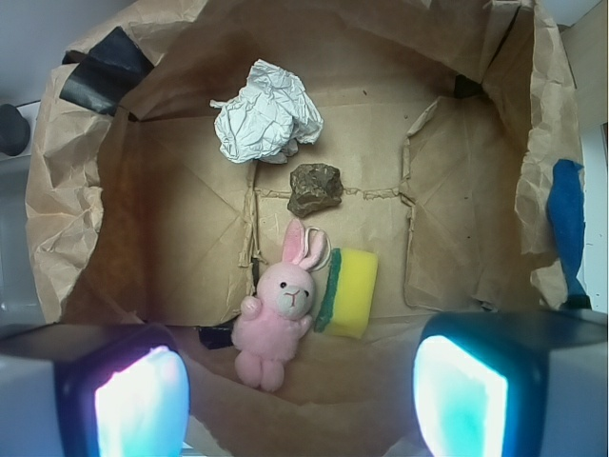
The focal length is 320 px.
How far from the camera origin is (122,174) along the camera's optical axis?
0.727 ft

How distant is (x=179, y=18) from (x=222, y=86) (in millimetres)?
87

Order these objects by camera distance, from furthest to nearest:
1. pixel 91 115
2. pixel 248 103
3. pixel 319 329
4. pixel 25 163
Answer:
pixel 25 163 → pixel 319 329 → pixel 248 103 → pixel 91 115

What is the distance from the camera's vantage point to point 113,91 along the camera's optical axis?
0.433 ft

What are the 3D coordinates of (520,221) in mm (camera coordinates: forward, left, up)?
(130, -100, 5)

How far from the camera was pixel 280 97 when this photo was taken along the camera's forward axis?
0.576 ft

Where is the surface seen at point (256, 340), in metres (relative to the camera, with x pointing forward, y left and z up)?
(0.187, 0.020, -0.064)

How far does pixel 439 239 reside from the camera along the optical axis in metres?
0.216

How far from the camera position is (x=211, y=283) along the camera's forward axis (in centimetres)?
22.4

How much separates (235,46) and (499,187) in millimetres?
199

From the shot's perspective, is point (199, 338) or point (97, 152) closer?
point (97, 152)

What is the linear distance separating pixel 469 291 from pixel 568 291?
4.51 inches

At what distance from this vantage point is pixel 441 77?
212 millimetres

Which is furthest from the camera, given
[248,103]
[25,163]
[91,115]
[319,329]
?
[25,163]

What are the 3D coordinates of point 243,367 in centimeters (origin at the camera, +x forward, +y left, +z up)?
(18.0, 2.7, -7.8)

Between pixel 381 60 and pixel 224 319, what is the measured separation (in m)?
0.210

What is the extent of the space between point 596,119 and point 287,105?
0.712ft

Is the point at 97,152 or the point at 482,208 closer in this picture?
the point at 97,152

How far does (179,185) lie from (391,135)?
0.157 metres

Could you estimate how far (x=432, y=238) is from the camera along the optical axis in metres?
0.215

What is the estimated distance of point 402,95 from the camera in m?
0.220

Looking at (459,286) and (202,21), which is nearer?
(202,21)

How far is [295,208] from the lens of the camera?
20.8 centimetres
